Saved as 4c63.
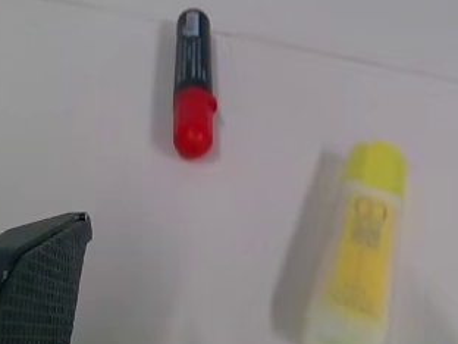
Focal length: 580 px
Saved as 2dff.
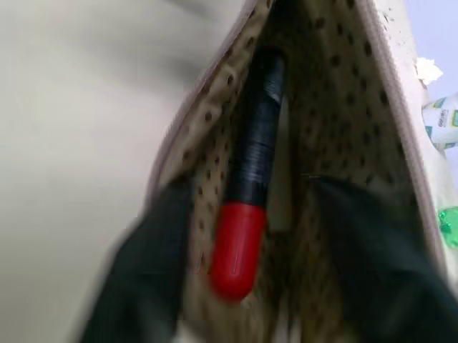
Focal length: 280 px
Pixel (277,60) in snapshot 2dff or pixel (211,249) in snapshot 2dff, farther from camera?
It would be pixel (277,60) in snapshot 2dff.
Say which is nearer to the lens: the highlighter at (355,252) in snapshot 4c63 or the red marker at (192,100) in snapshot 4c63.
The highlighter is closer.
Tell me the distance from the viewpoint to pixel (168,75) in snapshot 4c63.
Pixel (168,75) in snapshot 4c63 sits about 28.0 cm away.
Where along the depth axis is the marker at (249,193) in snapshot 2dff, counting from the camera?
It's about 14.3 cm away.
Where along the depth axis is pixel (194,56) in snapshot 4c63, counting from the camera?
Estimated at 26.7 cm.
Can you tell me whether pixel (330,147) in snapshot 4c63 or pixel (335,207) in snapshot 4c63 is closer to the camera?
Pixel (335,207) in snapshot 4c63 is nearer the lens.
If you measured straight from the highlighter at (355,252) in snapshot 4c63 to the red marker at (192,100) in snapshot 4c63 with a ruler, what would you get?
Around 9.4 cm, point to point.
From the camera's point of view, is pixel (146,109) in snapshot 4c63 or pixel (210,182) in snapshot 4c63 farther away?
The more distant is pixel (146,109) in snapshot 4c63.
